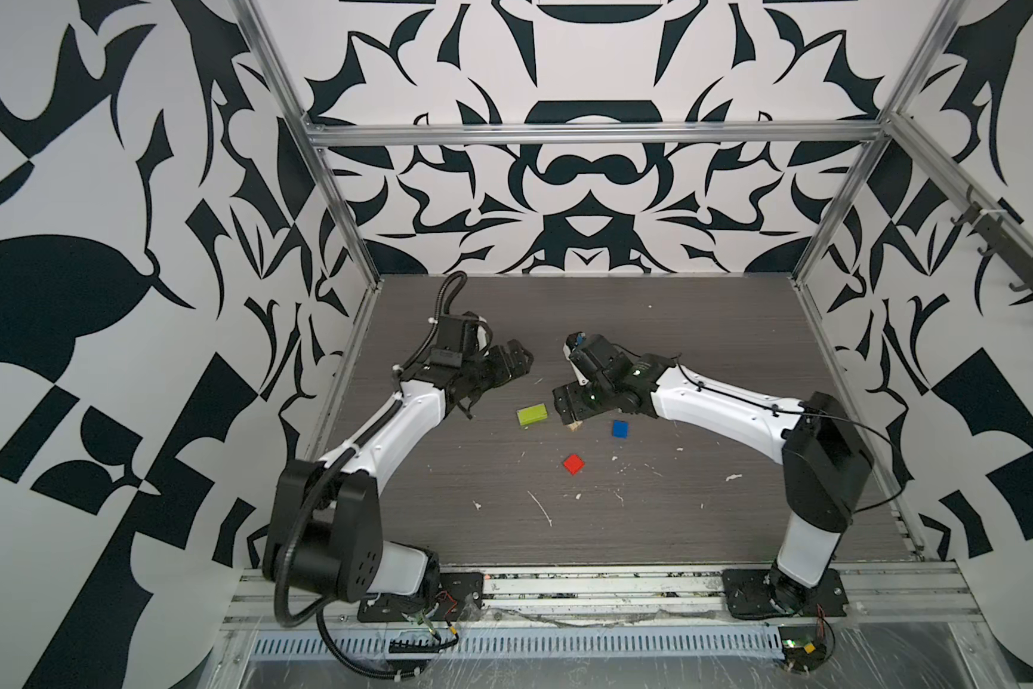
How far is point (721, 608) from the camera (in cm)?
75.3
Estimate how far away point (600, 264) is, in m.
1.25
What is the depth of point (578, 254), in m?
1.23
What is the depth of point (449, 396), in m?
0.63
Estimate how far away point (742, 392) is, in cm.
54.8
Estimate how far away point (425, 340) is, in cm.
69.5
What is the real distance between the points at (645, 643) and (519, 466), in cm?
36.5
